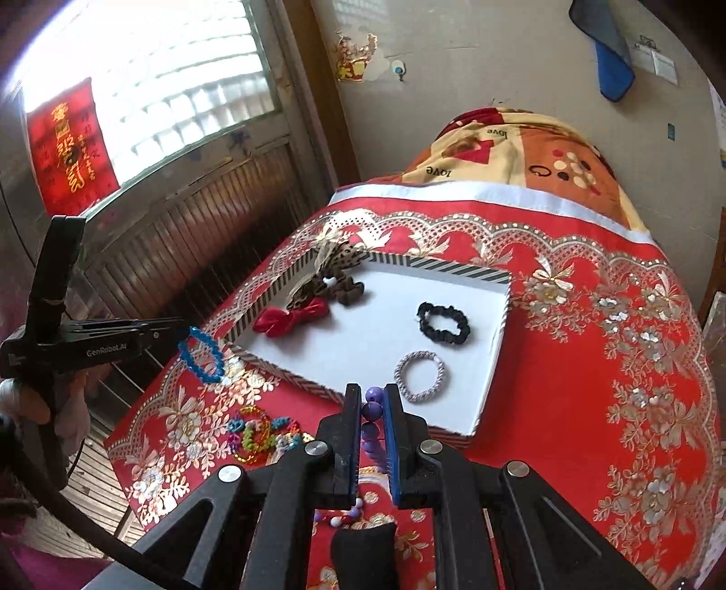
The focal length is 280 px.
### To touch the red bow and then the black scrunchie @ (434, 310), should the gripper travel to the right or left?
right

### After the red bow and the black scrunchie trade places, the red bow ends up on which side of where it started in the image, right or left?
right

